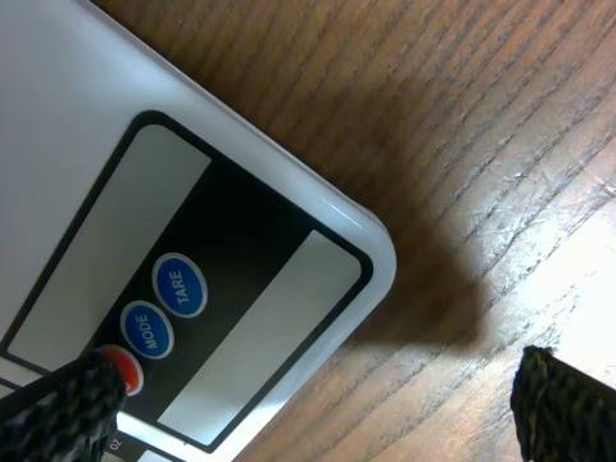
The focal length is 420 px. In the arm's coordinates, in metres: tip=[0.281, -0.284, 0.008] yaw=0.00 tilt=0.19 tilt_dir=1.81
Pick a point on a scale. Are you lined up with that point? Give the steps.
Scale: pixel (135, 236)
Where the gripper would land: (316, 375)
Offset right in the picture ≈ -0.035 m
Offset up in the picture ≈ 0.035 m
Picture right, in the arm's axes = (cos(yaw), sin(yaw)) = (cos(0.00), sin(0.00)) = (1.000, 0.000)
Picture up, in the arm's axes = (-sin(yaw), cos(yaw)) = (0.000, 1.000)
Move = offset right × picture right + offset up × picture up = -0.035 × (1.000, 0.000) + 0.035 × (0.000, 1.000) = (-0.035, 0.035) m
New position = tip + move = (0.281, -0.284) + (-0.035, 0.035) = (0.246, -0.249) m
Length of the move = √((-0.035)² + 0.035²) = 0.049 m
Lined up (within 0.02 m)? 0.049 ≥ 0.02, so no
